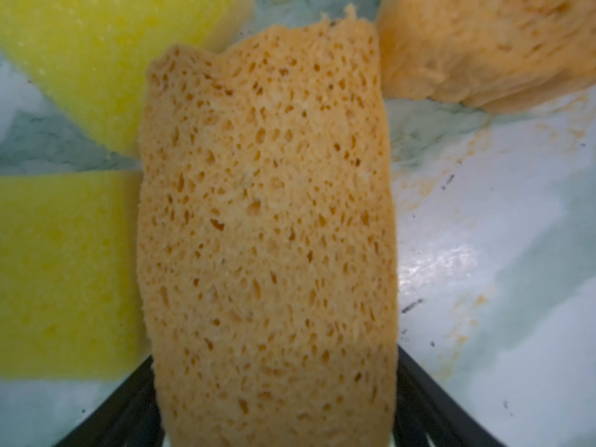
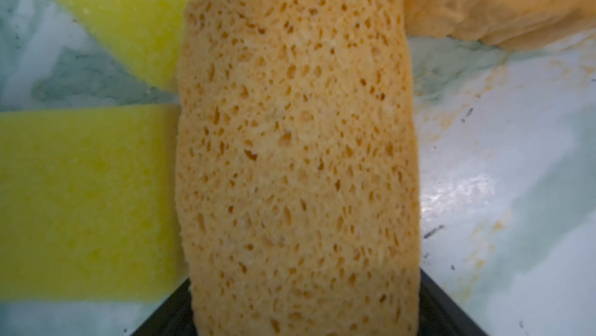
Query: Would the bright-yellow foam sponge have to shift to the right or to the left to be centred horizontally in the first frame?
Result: Right
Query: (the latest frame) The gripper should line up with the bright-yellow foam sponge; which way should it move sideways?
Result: Left
